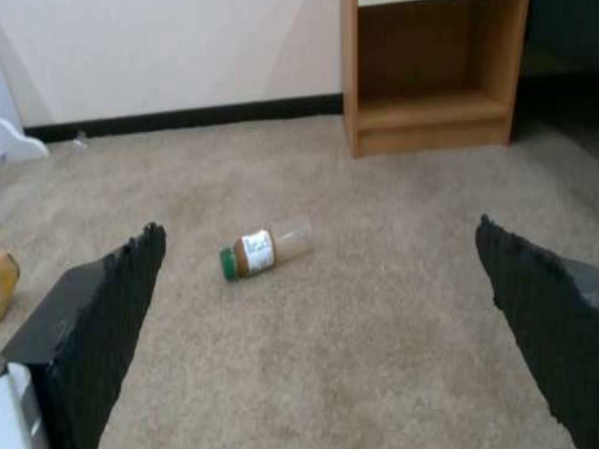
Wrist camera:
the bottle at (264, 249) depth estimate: 65 cm
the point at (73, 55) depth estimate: 123 cm
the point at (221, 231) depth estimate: 79 cm
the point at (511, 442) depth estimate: 41 cm
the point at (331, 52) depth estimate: 121 cm
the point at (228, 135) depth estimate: 121 cm
